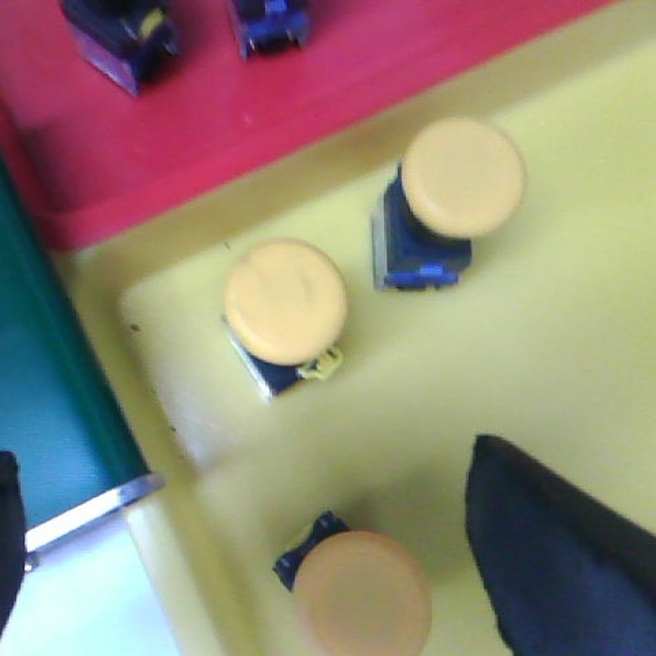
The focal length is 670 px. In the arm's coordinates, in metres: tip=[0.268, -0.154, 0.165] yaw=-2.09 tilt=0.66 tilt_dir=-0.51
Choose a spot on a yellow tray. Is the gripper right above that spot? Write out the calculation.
Yellow tray: pixel (551, 351)
Where the gripper would land: (258, 510)
Error right in the image ≈ 0.120 m
Error up in the image ≈ 0.060 m
Image right, in the arm's axes = (cos(yaw), sin(yaw)) = (cos(-2.09), sin(-2.09)) = (-0.496, -0.868)
Image up, in the arm's axes = (-sin(yaw), cos(yaw)) = (0.868, -0.496)
Move = error right × image right + error up × image up = 0.120 × (-0.496, -0.868) + 0.060 × (0.868, -0.496) = (-0.007, -0.134) m
New position = tip + move = (0.268, -0.154) + (-0.007, -0.134) = (0.261, -0.288) m
Distance to move = √((-0.007)² + (-0.134)²) = 0.134 m
Lined up (within 0.02 m)? 0.134 ≥ 0.02, so no
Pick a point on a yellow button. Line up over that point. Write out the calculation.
Yellow button: pixel (284, 290)
Where the gripper would land: (258, 510)
Error right in the image ≈ 0.010 m
Error up in the image ≈ 0.062 m
Image right, in the arm's axes = (cos(yaw), sin(yaw)) = (cos(-2.09), sin(-2.09)) = (-0.496, -0.868)
Image up, in the arm's axes = (-sin(yaw), cos(yaw)) = (0.868, -0.496)
Move = error right × image right + error up × image up = 0.010 × (-0.496, -0.868) + 0.062 × (0.868, -0.496) = (0.049, -0.039) m
New position = tip + move = (0.268, -0.154) + (0.049, -0.039) = (0.317, -0.193) m
Distance to move = √(0.049² + (-0.039)²) = 0.063 m
Lined up to begin with (within 0.02 m)? 0.063 ≥ 0.02, so no
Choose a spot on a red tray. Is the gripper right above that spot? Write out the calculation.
Red tray: pixel (101, 157)
Where the gripper would land: (258, 510)
Error right in the image ≈ -0.063 m
Error up in the image ≈ 0.147 m
Image right, in the arm's axes = (cos(yaw), sin(yaw)) = (cos(-2.09), sin(-2.09)) = (-0.496, -0.868)
Image up, in the arm's axes = (-sin(yaw), cos(yaw)) = (0.868, -0.496)
Move = error right × image right + error up × image up = -0.063 × (-0.496, -0.868) + 0.147 × (0.868, -0.496) = (0.159, -0.018) m
New position = tip + move = (0.268, -0.154) + (0.159, -0.018) = (0.427, -0.172) m
Distance to move = √(0.159² + (-0.018)²) = 0.160 m
Lined up (within 0.02 m)? 0.160 ≥ 0.02, so no
